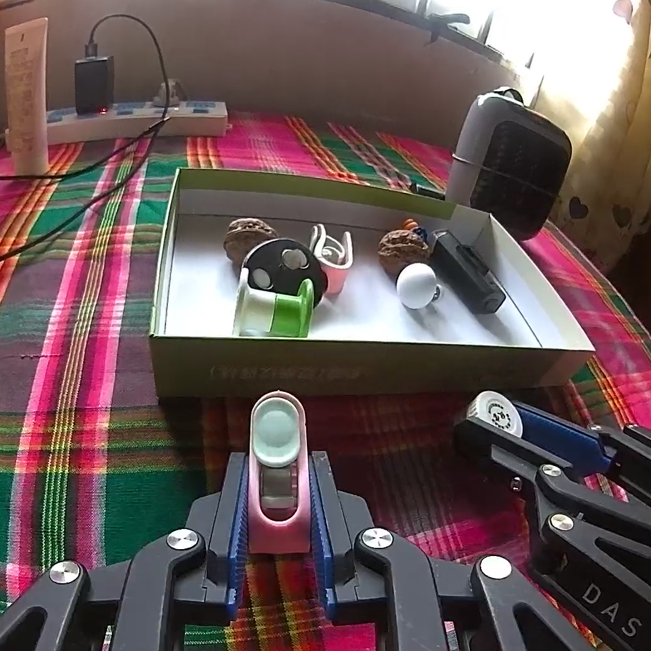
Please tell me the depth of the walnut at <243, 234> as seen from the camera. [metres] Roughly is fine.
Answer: The camera is 0.19 metres from the walnut at <243, 234>.
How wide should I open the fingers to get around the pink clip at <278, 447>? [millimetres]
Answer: It's about 17 millimetres across.
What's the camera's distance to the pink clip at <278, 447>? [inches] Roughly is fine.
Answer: It's about 4 inches away.
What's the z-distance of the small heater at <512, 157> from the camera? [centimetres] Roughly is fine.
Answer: It's 26 centimetres away.
